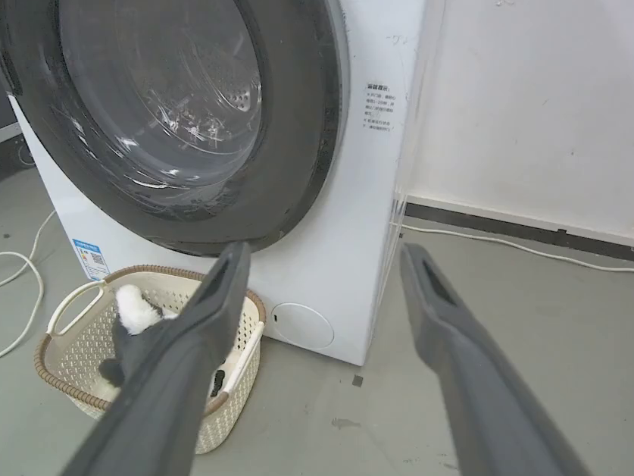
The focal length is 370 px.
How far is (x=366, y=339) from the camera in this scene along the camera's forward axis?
601 mm

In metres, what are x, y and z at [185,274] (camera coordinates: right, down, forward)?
(-0.224, 0.062, 0.638)

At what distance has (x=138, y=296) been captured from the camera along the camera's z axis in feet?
1.991

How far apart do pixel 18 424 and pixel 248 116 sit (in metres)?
0.603

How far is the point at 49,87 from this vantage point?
0.498 metres

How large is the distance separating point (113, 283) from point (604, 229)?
108.9 cm

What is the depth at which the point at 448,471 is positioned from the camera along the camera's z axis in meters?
0.543

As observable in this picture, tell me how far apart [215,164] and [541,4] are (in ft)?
2.278

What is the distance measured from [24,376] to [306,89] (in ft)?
2.289

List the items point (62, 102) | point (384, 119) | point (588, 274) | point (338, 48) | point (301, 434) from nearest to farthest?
point (338, 48)
point (384, 119)
point (62, 102)
point (301, 434)
point (588, 274)

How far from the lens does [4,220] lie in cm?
102.7

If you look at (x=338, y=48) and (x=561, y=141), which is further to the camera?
(x=561, y=141)

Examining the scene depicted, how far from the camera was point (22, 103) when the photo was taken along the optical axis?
0.512 meters

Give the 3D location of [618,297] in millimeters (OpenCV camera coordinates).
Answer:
(679, 134, 827)

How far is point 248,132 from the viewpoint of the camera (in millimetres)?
486

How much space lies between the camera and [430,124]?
900mm

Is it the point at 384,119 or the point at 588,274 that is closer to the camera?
the point at 384,119
